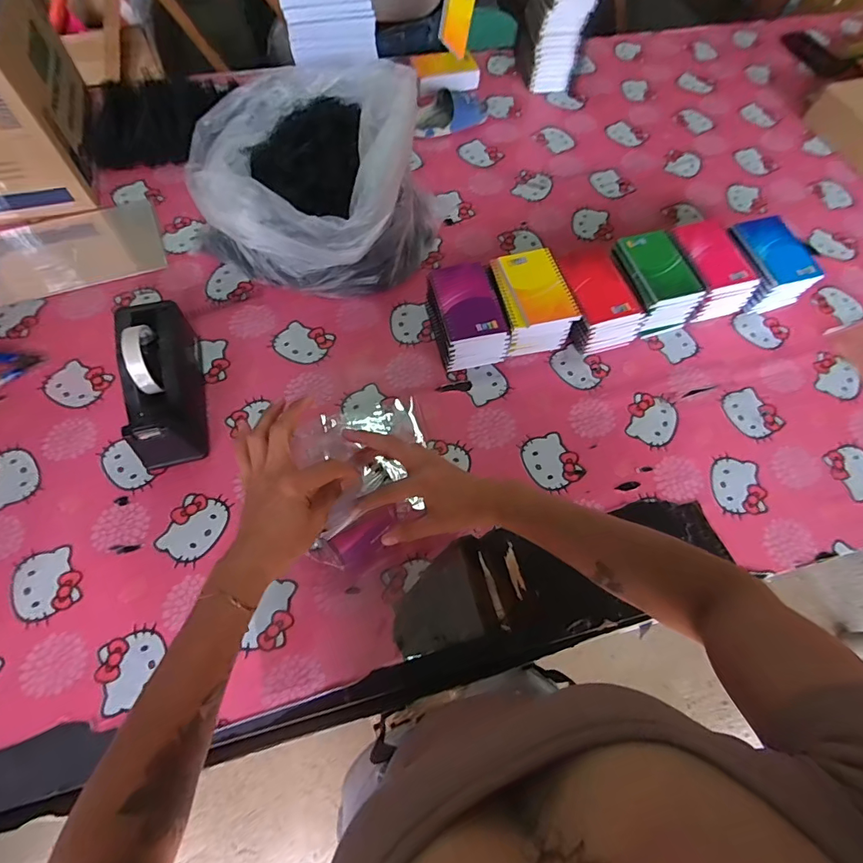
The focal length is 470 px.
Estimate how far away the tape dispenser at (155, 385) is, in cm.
60.8
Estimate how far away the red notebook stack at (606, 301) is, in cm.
71.9
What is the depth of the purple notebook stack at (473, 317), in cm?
69.4
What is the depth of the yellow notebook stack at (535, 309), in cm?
70.8
